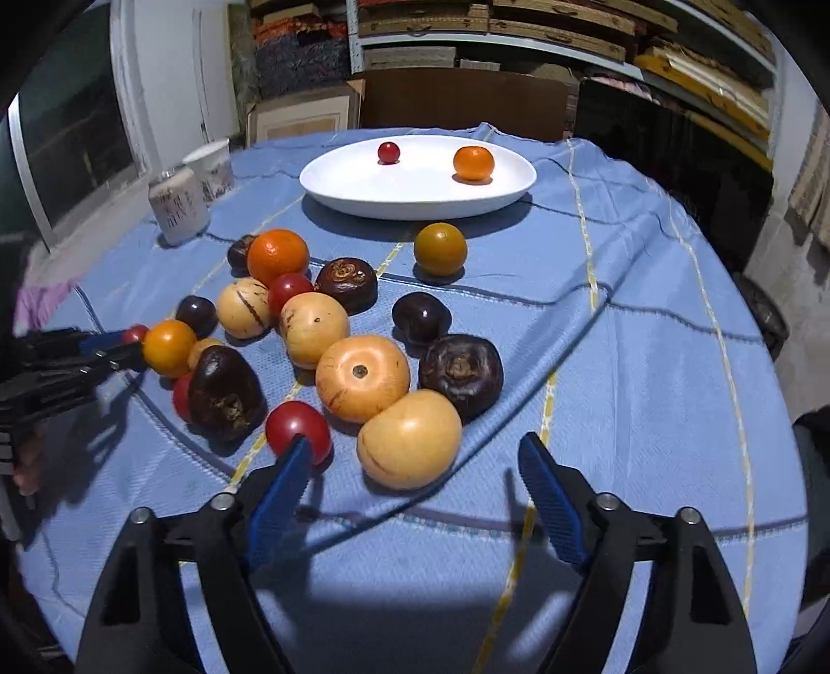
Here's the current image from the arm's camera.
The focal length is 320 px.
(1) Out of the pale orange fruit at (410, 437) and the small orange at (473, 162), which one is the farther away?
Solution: The small orange.
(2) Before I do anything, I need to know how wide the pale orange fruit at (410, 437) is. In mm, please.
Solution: Roughly 41 millimetres.
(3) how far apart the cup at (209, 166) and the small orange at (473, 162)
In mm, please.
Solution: Roughly 338 millimetres.
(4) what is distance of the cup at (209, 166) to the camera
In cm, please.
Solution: Roughly 30.3 centimetres.
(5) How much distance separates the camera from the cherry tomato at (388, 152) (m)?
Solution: Roughly 0.353 metres.
